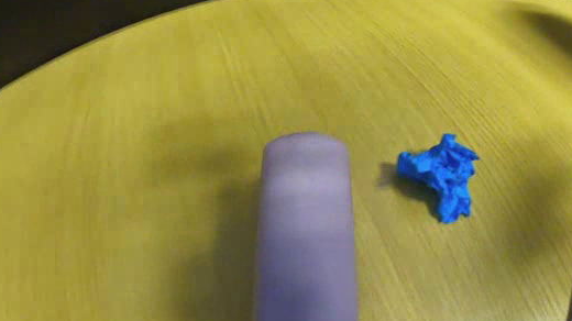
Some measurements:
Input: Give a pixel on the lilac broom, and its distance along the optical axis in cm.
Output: This photo doesn't show any lilac broom.
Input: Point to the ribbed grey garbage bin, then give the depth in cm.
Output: This photo doesn't show any ribbed grey garbage bin.
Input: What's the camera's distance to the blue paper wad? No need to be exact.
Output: About 17 cm.
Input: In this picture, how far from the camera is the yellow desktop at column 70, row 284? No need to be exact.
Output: About 15 cm.
